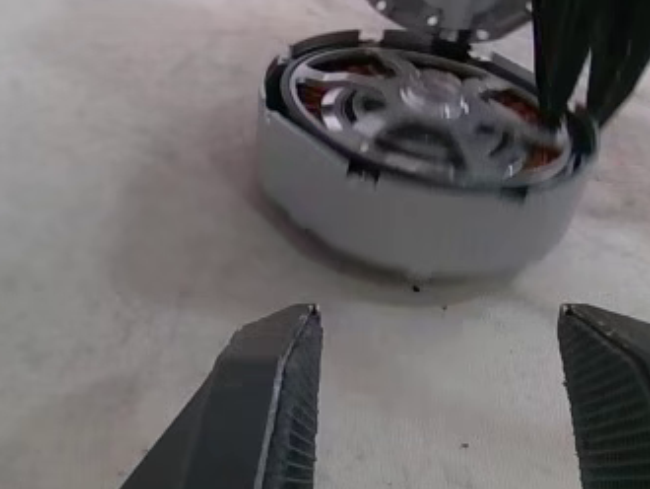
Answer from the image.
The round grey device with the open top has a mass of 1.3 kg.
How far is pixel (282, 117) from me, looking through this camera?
roughly 191 mm
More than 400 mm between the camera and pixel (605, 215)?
no
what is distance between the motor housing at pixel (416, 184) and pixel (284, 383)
roughly 101 mm
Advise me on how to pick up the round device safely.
Grip it by the smooth outer sides of its grey casing and keep clear of the exposed metal parts and copper-coloured windings inside.
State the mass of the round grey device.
The round grey device has a mass of 1.3 kg.
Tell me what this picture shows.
A round, light grey housing with metal parts and copper-coloured windings inside sits open on a pale surface, with dark gripper jaws in the foreground and another dark tool reaching in at the upper right.
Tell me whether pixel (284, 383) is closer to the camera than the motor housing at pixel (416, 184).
yes
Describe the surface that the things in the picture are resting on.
They are resting on a pale, off-white surface with a few small dark specks on it.
